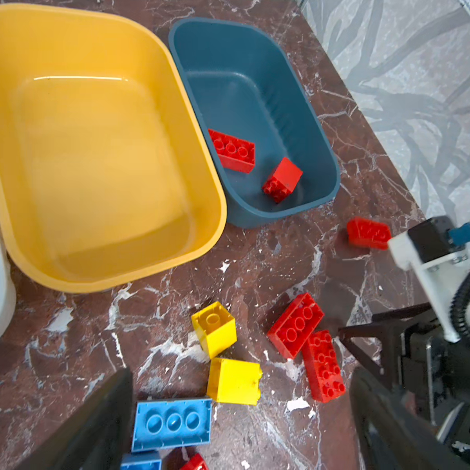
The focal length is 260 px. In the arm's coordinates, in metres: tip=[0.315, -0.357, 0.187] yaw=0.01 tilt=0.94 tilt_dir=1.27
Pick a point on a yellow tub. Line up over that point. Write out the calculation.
Yellow tub: at (78, 79)
Spot straight below the gripper: (164, 369)
Offset right in the image: about -0.123 m
Offset up in the image: about 0.272 m
Image right, in the arm's axes = (cos(yaw), sin(yaw)) = (cos(0.01), sin(0.01)) = (1.000, 0.010)
Image up, in the arm's axes = (-sin(yaw), cos(yaw)) = (-0.010, 1.000)
Move = offset right * image right + offset up * image up = -0.123 * (1.000, 0.010) + 0.272 * (-0.010, 1.000) = (-0.126, 0.271) m
New position = tip + move = (0.315, -0.357) + (-0.126, 0.271) = (0.189, -0.086) m
Length of the move = sqrt((-0.126)^2 + 0.271^2) = 0.299 m
Lined up to begin with (within 0.02 m)? 0.299 >= 0.02, so no
